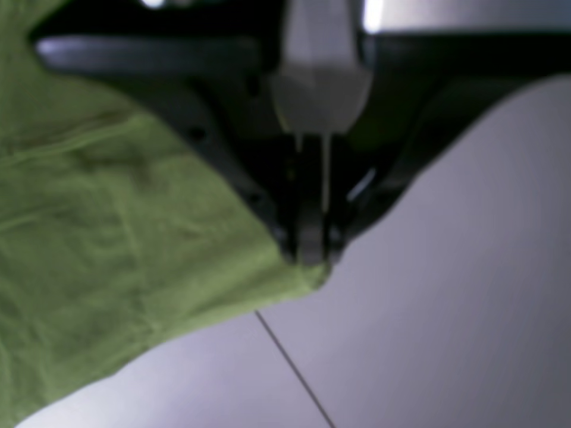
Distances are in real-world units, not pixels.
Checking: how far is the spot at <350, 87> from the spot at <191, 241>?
About 4.7in
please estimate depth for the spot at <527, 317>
About 6.2in
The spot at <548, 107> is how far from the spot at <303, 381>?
About 7.7in
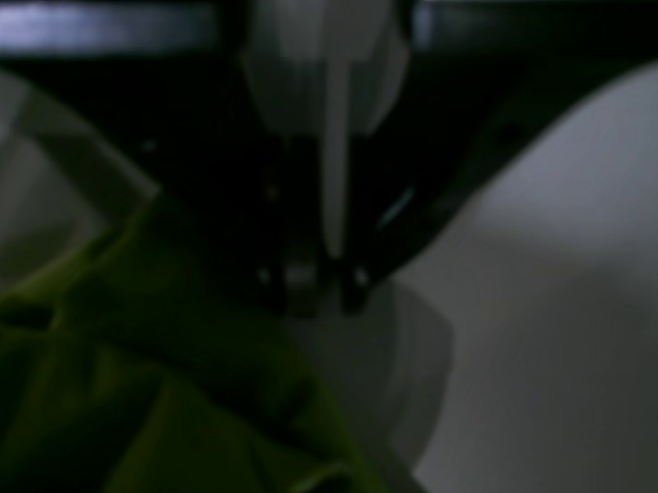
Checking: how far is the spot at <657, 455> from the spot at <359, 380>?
About 2.7in
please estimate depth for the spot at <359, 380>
About 4.2in
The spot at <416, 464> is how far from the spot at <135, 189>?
About 4.0in
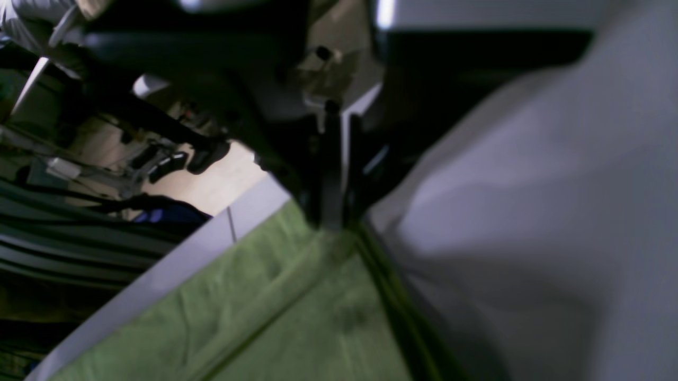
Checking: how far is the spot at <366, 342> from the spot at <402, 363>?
About 0.6in
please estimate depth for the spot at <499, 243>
About 4.3in
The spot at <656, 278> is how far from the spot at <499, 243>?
About 1.7in
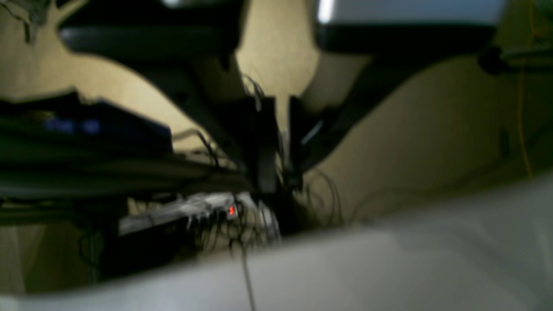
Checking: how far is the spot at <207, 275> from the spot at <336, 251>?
About 2.7in
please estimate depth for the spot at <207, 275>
About 4.8in
